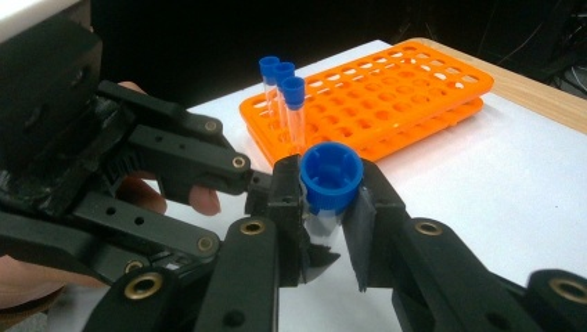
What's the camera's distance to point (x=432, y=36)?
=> The depth of point (x=432, y=36) is 135.8 centimeters.
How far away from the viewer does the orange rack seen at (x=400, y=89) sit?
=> The estimated depth of the orange rack seen at (x=400, y=89) from the camera is 31.2 centimeters.
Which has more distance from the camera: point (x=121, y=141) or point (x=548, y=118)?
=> Between point (x=548, y=118) and point (x=121, y=141), the more distant from the lens is point (x=548, y=118).
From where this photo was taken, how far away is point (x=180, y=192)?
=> From where the picture was taken, point (x=180, y=192) is about 14.6 centimeters away.
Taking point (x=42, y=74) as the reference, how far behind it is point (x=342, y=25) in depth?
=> Depth-wise, point (x=342, y=25) exceeds point (x=42, y=74) by 114.5 centimeters.
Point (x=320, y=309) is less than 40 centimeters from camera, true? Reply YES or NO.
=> YES.
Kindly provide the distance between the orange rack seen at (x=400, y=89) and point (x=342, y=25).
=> The orange rack seen at (x=400, y=89) and point (x=342, y=25) sit about 104.9 centimeters from each other.
